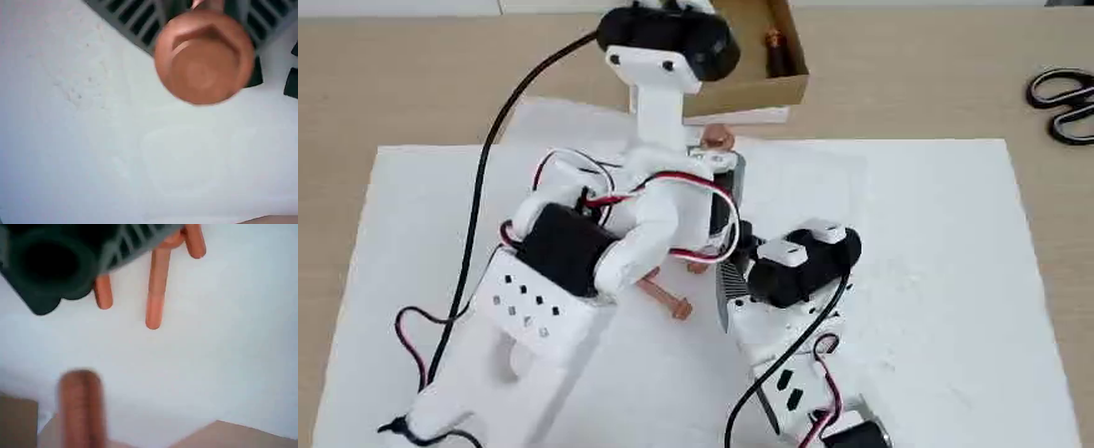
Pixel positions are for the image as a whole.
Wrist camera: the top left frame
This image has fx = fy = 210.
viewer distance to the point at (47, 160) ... 254 millimeters
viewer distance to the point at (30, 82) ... 266 millimeters
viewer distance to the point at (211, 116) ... 273 millimeters
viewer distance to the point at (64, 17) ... 280 millimeters
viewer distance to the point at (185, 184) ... 284 millimeters
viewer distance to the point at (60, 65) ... 278 millimeters
